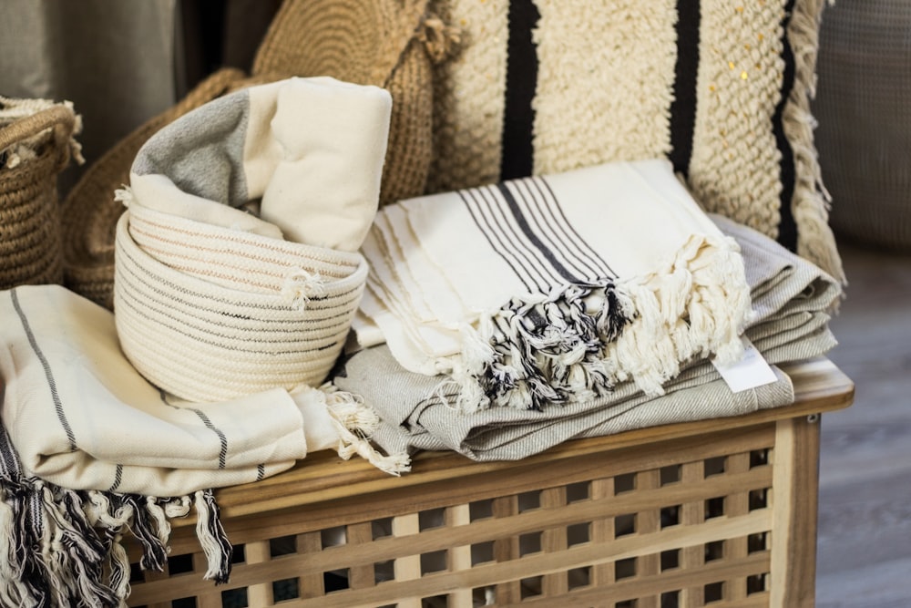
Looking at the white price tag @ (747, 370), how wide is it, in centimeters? Around 4.7 cm.
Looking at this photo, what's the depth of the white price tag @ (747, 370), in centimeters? Around 137.5 cm.
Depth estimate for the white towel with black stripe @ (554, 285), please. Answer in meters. Around 1.371 m.
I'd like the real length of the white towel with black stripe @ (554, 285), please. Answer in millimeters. Around 340 mm.
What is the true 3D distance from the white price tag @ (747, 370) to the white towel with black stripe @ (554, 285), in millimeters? Around 189 mm.
